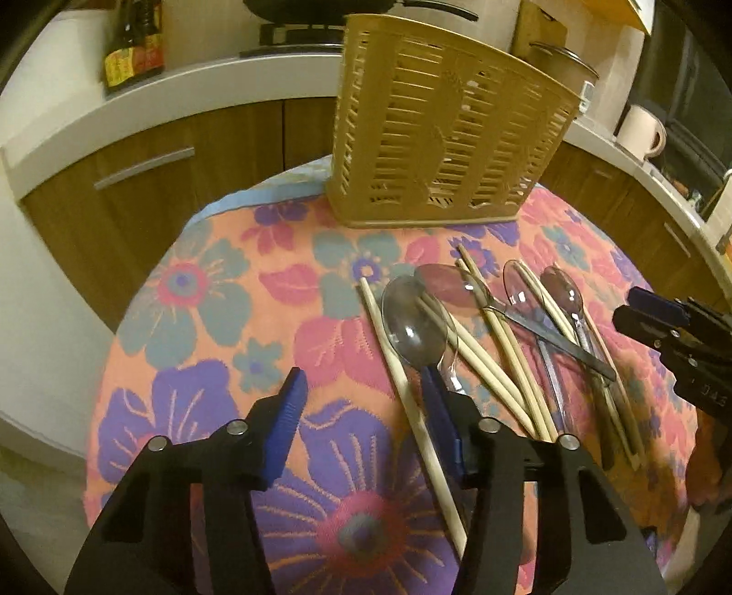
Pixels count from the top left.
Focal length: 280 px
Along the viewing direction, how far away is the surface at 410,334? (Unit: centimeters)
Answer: 14.5 centimeters.
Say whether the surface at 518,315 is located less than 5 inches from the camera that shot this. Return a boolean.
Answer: False
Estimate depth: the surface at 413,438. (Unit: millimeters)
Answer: 119 millimeters.
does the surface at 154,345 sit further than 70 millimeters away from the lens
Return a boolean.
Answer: True
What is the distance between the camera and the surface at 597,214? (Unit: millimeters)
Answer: 686 millimeters.
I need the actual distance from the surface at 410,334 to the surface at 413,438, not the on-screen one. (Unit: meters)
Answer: 0.053 meters.
